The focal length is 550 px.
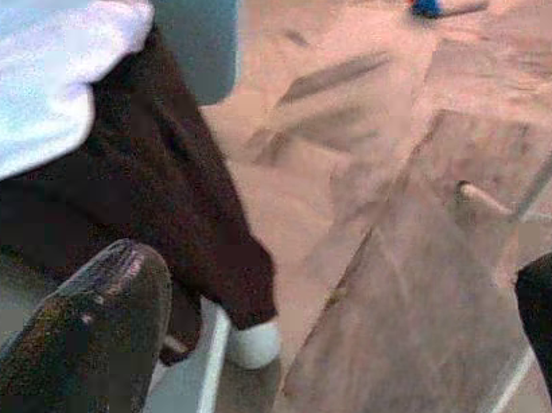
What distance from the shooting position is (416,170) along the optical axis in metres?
1.106

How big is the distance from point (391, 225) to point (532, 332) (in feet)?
3.038

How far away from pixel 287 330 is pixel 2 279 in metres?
0.642

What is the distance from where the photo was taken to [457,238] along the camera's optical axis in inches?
38.18

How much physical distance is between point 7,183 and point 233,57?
0.294 m

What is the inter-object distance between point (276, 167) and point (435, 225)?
1.130ft

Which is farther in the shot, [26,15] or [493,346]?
[493,346]

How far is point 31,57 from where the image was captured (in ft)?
0.795

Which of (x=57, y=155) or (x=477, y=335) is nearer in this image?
(x=57, y=155)

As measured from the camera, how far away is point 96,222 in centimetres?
27.7

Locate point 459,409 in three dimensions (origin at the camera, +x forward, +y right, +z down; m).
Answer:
(0.757, 0.265, 0.292)

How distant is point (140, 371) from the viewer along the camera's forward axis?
0.285ft

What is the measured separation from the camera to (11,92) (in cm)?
23.3

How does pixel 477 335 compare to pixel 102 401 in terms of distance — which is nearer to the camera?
pixel 102 401

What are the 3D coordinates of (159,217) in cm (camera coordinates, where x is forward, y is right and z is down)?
(31.5, -6.6, 0.7)

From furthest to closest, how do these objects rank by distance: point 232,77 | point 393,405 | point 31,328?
point 393,405 > point 232,77 > point 31,328

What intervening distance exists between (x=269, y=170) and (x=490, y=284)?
0.487m

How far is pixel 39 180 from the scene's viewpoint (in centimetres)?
24.7

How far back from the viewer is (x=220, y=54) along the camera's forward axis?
491mm

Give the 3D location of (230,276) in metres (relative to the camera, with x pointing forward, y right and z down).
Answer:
(0.385, -0.031, 0.050)

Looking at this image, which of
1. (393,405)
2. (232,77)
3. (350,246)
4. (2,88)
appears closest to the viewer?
(2,88)

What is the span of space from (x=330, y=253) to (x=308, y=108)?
44.2 cm

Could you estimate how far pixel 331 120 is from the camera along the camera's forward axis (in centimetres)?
124.6
